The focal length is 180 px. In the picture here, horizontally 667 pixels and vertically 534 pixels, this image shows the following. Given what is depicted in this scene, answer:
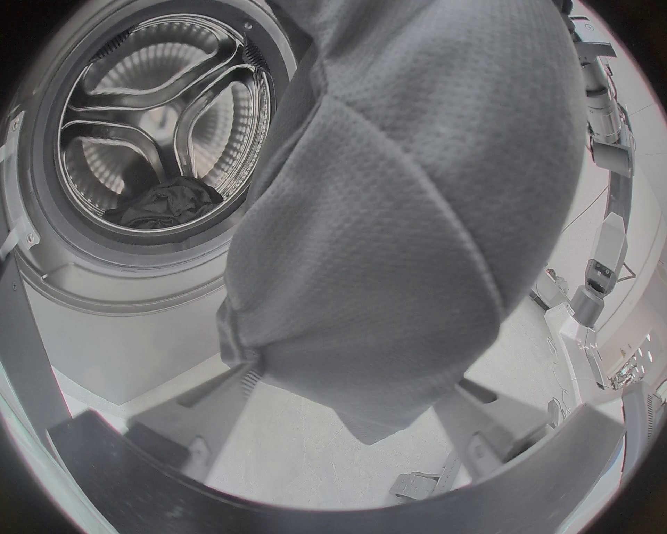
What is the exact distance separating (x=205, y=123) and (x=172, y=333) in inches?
17.85

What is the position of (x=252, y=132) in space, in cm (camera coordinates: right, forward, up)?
(-22.2, 40.3, 37.0)

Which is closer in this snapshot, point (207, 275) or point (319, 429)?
point (207, 275)

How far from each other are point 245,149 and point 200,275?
15.76 inches

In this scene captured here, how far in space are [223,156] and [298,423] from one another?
700 mm

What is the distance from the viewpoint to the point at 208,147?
34.6cm

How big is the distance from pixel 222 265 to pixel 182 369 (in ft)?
0.94

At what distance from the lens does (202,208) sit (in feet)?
0.86

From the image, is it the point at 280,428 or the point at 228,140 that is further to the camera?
the point at 228,140

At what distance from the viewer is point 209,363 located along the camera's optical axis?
13.73 inches

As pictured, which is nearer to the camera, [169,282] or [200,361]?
[169,282]

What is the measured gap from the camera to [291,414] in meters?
0.34

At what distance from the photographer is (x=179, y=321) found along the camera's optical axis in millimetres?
234

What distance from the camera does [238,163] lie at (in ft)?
1.46

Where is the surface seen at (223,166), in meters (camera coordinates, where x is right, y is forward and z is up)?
(-0.310, 0.422, 0.282)

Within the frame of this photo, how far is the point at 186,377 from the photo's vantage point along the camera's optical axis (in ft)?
0.99

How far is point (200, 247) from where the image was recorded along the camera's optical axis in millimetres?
211
